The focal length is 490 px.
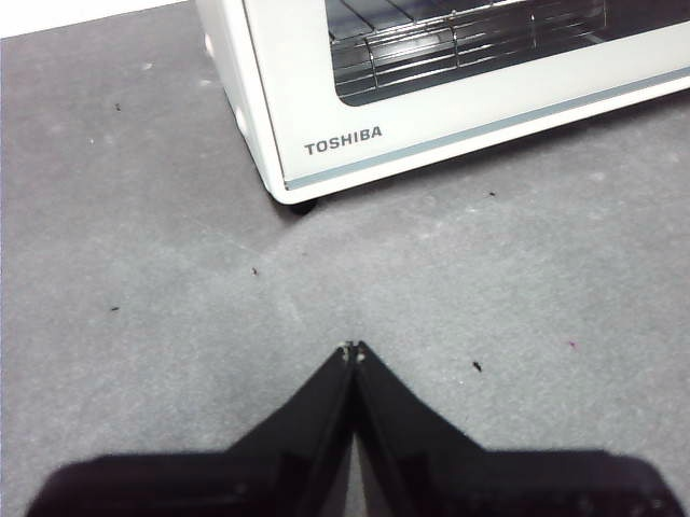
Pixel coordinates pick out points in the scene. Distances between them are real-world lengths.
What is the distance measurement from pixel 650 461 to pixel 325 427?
14.7 centimetres

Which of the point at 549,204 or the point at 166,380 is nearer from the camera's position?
the point at 166,380

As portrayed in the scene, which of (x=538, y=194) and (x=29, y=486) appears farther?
(x=538, y=194)

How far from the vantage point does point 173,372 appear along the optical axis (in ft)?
0.714

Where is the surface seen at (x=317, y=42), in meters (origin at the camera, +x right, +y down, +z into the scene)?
(-0.015, -0.091, 0.207)

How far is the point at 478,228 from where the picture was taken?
0.266 meters

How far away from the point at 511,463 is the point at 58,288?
27.0cm

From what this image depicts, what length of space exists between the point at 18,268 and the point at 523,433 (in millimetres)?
273

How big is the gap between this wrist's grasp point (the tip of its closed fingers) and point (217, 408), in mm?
103

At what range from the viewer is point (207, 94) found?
41.2 cm

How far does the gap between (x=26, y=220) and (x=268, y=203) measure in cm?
15.2

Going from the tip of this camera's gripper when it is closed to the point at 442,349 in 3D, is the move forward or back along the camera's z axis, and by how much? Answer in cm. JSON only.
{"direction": "forward", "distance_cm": 9.0}

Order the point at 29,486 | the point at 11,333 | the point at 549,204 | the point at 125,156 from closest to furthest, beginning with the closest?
the point at 29,486 < the point at 11,333 < the point at 549,204 < the point at 125,156

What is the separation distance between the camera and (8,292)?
262 mm

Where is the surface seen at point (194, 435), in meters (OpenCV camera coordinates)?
(-0.063, 0.070, 0.195)

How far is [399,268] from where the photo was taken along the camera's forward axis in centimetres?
25.0

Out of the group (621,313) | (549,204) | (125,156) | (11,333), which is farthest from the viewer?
(125,156)

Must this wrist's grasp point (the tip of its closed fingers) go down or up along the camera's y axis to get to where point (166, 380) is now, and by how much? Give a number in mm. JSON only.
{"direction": "down", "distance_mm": 24}

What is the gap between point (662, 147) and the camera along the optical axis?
303 millimetres

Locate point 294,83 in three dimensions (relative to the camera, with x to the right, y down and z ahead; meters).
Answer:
(-0.026, -0.077, 0.215)

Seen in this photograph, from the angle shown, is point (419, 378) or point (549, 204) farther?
point (549, 204)

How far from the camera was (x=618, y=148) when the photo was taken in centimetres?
30.7

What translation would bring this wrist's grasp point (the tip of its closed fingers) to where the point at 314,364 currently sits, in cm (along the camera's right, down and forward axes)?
(-1.8, 1.6, 9.0)

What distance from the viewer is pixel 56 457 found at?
19.4cm

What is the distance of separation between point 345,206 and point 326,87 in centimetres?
8.3

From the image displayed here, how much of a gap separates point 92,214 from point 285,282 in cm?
14.4

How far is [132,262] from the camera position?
0.887 feet
